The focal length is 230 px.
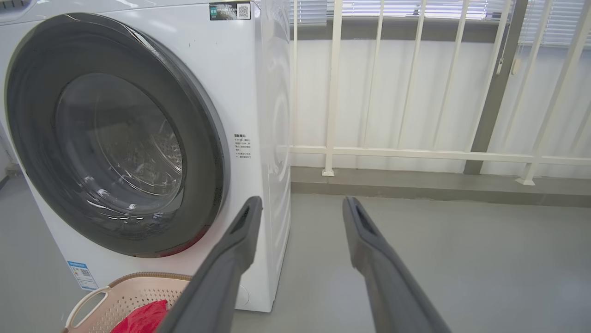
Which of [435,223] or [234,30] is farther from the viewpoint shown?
[435,223]

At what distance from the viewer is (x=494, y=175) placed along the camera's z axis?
1402 millimetres

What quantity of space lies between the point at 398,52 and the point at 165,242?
4.512ft

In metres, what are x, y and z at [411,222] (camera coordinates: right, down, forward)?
(0.552, 0.181, 1.053)

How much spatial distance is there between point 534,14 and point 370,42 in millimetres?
817

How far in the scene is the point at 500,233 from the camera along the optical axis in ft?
3.164

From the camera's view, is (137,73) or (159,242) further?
(159,242)

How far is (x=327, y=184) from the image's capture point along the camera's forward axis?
51.09 inches

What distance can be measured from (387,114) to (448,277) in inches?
36.23

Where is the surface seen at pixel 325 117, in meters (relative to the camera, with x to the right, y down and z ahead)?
(0.188, -0.395, 1.338)

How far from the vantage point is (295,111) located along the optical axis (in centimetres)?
134.1

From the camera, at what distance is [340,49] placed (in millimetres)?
1130

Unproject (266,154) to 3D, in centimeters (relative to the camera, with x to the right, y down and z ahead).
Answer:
(-5.6, -6.1, 46.9)

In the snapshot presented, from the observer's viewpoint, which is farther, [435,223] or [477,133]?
[477,133]

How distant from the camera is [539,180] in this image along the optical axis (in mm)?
1295

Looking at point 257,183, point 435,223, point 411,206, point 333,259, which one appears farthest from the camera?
point 411,206

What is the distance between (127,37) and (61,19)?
12.0 centimetres

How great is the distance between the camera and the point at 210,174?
41.8 cm

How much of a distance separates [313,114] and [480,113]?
96.0 centimetres

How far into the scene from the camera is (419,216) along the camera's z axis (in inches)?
43.58

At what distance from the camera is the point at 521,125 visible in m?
1.228

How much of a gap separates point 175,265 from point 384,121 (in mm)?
1268

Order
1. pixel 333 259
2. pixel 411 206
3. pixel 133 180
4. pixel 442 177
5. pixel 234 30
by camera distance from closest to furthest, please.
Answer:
1. pixel 234 30
2. pixel 133 180
3. pixel 333 259
4. pixel 411 206
5. pixel 442 177
